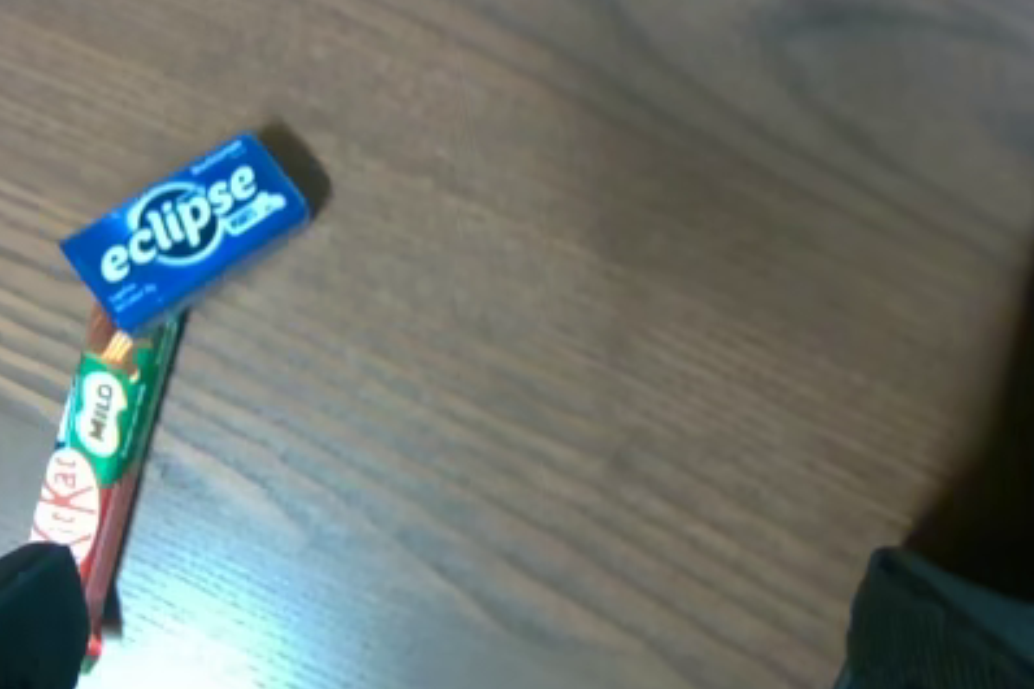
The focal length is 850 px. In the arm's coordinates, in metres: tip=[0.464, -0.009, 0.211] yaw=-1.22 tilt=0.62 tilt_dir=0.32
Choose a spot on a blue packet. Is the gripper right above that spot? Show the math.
Blue packet: pixel (227, 204)
Going straight down, the gripper lands at: (441, 482)
Offset right in the image ~ -0.077 m
Offset up in the image ~ 0.096 m
Image right, in the arm's axes = (cos(yaw), sin(yaw)) = (cos(-1.22), sin(-1.22)) = (0.344, -0.939)
Image up, in the arm's axes = (-sin(yaw), cos(yaw)) = (0.939, 0.344)
Move = offset right * image right + offset up * image up = -0.077 * (0.344, -0.939) + 0.096 * (0.939, 0.344) = (0.064, 0.105) m
New position = tip + move = (0.464, -0.009) + (0.064, 0.105) = (0.528, 0.096) m
Length of the move = sqrt(0.064**2 + 0.105**2) = 0.123 m
Lined up (within 0.02 m)? 0.123 >= 0.02, so no
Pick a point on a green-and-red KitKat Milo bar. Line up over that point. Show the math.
Green-and-red KitKat Milo bar: pixel (105, 430)
Going straight down, the gripper lands at: (441, 482)
Offset right in the image ~ -0.117 m
Offset up in the image ~ 0.017 m
Image right, in the arm's axes = (cos(yaw), sin(yaw)) = (cos(-1.22), sin(-1.22)) = (0.344, -0.939)
Image up, in the arm's axes = (-sin(yaw), cos(yaw)) = (0.939, 0.344)
Move = offset right * image right + offset up * image up = -0.117 * (0.344, -0.939) + 0.017 * (0.939, 0.344) = (-0.024, 0.116) m
New position = tip + move = (0.464, -0.009) + (-0.024, 0.116) = (0.440, 0.107) m
Length of the move = sqrt((-0.024)**2 + 0.116**2) = 0.118 m
Lined up to begin with (within 0.02 m)? 0.118 >= 0.02, so no
